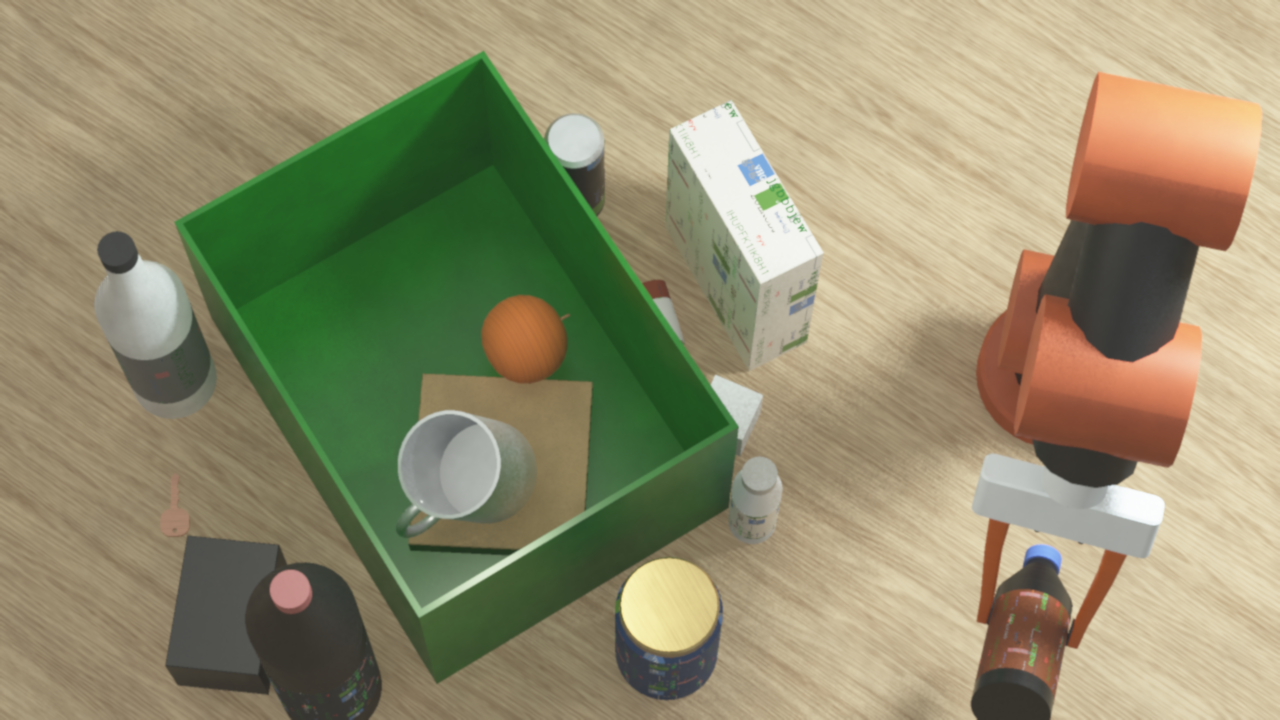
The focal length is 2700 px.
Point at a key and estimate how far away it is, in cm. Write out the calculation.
Location: (175, 514)
Edge pixels: (175, 474), (175, 536)
Size in pixels = 536 - 474 = 62 px
True size ≈ 5.6 cm
Depth = focal length × true size / size in pixels = 2700 × 5.6 / 62 = 243.9 cm
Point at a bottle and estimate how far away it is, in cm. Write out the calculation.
Location: (1024, 642)
Edge pixels: (988, 627), (1065, 643)
Size in pixels = √((1065 - 988)² + (643 - 627)²) = 79 px
True size ≈ 6.0 cm
Depth = focal length × true size / size in pixels = 2700 × 6.0 / 79 = 205.1 cm
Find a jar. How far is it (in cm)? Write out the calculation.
Location: (667, 628)
Edge pixels: (615, 628), (720, 628)
Size in pixels = 720 - 615 = 105 px
True size ≈ 8.7 cm
Depth = focal length × true size / size in pixels = 2700 × 8.7 / 105 = 223.7 cm
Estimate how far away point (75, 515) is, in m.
2.383
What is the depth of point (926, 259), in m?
2.475
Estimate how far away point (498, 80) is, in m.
2.291
